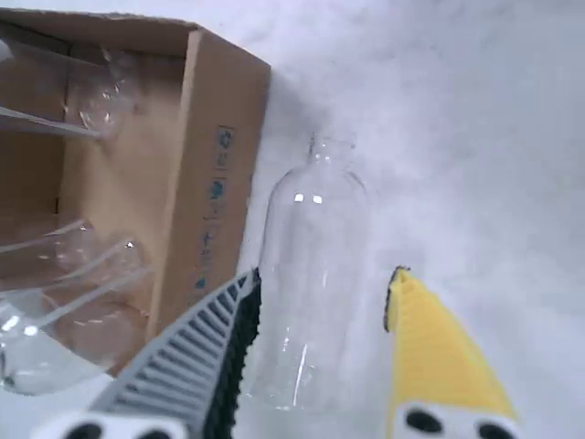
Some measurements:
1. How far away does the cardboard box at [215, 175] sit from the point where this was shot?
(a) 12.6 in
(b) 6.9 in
(b) 6.9 in
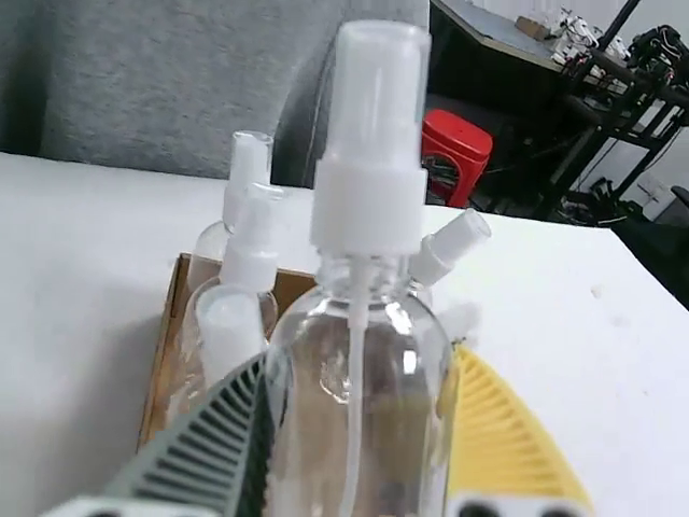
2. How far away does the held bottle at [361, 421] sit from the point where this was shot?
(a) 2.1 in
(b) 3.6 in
(b) 3.6 in
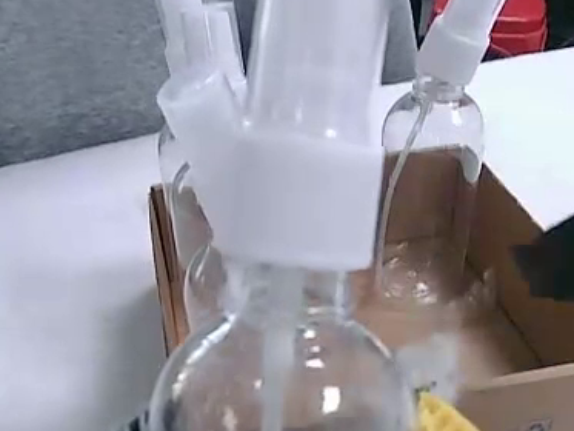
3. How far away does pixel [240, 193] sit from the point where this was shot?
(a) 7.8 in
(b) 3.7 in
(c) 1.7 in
(b) 3.7 in
